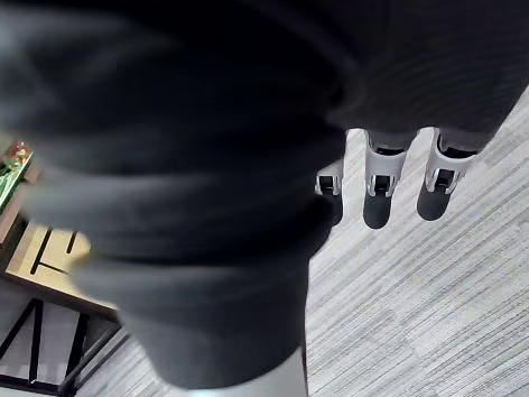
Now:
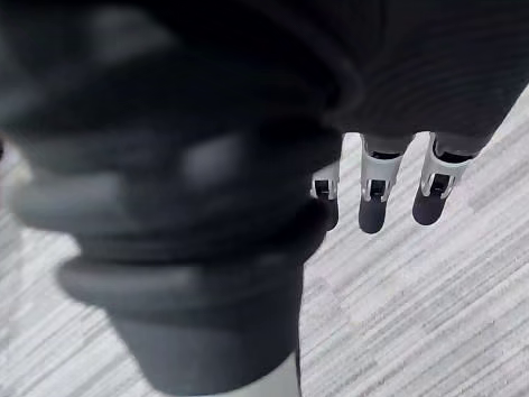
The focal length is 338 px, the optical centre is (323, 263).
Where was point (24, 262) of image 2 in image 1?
hidden
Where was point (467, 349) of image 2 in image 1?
[527, 391]
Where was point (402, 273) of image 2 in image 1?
[465, 309]
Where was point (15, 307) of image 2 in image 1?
hidden
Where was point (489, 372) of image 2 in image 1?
out of view
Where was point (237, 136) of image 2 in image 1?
on the gripper
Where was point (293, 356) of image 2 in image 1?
on the gripper
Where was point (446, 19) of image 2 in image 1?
on the gripper
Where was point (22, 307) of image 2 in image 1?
hidden
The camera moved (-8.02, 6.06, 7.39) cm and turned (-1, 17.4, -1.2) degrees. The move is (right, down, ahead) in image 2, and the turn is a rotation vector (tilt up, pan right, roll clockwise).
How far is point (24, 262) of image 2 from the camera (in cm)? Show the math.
Match in image 1: hidden, so can't triangulate
Depth by eye ≈ 116.2 cm
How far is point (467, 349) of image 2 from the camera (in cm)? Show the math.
Match in image 1: (527, 391)
Lens distortion: small
With the camera's turn undone = (527, 391) rotated by (1, -17.4, 1.2) degrees = (403, 372)
Shift in x = 403 - 467 = -64 px
Pixels from centre = 403 - 323 = 80 px
Depth = (focal length · move right - pixels from centre · move ahead) / shift = (338 · (-8.02) - 80 · 7.39) / (-64) = (-2710.76 - 591.2) / (-64) = -3301.96 / (-64) = 51.6 cm
